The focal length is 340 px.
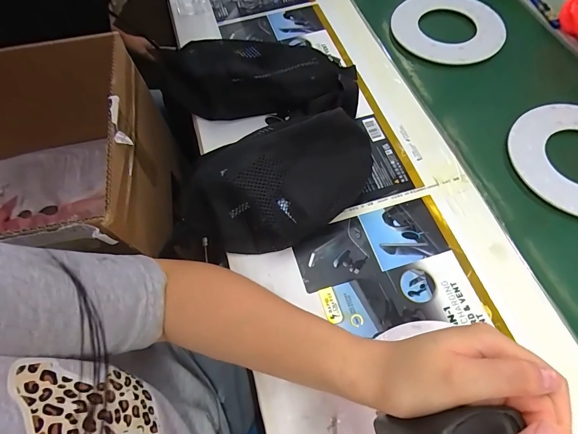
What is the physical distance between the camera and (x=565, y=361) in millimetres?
348

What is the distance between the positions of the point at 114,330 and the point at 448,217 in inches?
15.48

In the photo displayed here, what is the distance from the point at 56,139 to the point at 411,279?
65.2 cm

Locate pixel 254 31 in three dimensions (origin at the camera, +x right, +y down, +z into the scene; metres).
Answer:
(-0.069, -0.371, 0.681)

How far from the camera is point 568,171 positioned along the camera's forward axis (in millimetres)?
459

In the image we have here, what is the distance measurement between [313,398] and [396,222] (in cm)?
22.8

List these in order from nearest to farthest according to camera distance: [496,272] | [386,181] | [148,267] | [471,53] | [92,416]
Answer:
[92,416] < [148,267] < [496,272] < [386,181] < [471,53]

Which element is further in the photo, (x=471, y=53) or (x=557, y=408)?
(x=471, y=53)

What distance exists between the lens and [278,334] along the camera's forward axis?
0.263 meters

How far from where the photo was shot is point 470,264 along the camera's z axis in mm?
404

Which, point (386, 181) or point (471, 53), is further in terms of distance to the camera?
point (471, 53)

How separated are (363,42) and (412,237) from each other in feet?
1.363

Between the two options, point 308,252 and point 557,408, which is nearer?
point 557,408

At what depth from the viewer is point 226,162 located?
381 millimetres

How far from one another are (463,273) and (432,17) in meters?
0.471

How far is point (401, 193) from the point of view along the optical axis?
45.4 cm

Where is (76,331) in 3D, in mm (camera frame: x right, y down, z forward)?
(-164, 88, 262)

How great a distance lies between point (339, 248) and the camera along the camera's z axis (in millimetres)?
422

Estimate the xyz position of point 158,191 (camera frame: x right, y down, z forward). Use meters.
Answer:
(-0.199, -0.039, 0.517)

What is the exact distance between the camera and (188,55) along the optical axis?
1.797 feet

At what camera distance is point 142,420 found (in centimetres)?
28.0

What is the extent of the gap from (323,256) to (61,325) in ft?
0.883

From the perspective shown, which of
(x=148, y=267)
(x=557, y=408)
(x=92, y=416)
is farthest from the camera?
(x=148, y=267)
